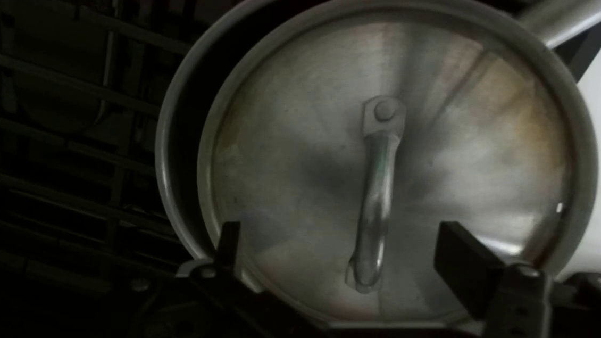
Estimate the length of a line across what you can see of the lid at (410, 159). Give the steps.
Actual size ≈ 17.6 cm
Edges: (198, 158), (572, 160)
Size in the image = √((572 - 198)² + (160 - 158)²) = 374 px
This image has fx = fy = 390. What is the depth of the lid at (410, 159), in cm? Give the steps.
Distance from the camera = focal length × actual size / size in the image = 390 × 17.6 / 374 = 18.4 cm
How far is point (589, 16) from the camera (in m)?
0.18
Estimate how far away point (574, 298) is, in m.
0.11
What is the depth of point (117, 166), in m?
0.33
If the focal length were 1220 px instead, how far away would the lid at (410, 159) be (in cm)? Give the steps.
Distance from the camera = focal length × actual size / size in the image = 1220 × 17.6 / 374 = 57.4 cm
